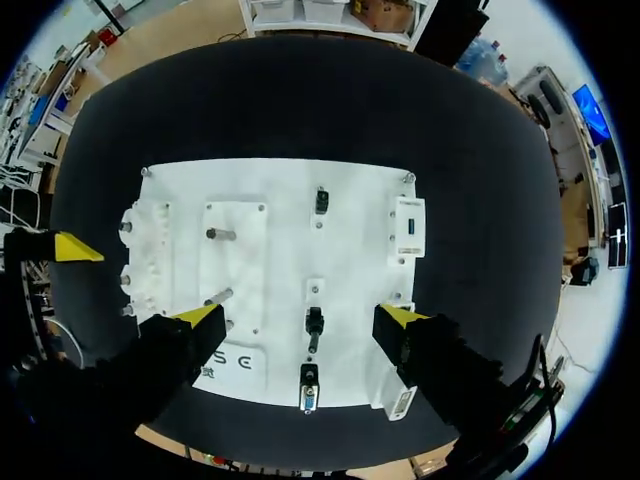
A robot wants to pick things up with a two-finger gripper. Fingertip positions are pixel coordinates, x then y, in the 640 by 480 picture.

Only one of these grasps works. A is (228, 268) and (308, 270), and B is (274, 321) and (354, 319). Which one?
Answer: B

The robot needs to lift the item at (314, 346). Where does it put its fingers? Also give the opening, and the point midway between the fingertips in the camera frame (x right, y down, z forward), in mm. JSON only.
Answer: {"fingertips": [[291, 325], [337, 321]], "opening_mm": 32, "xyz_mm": [4, 63, 140]}

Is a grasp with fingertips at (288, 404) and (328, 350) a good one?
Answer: Yes

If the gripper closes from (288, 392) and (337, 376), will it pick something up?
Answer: Yes

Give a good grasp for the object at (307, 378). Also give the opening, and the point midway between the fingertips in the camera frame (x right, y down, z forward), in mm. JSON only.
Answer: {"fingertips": [[287, 380], [329, 382]], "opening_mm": 38, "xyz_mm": [0, 133, 157]}

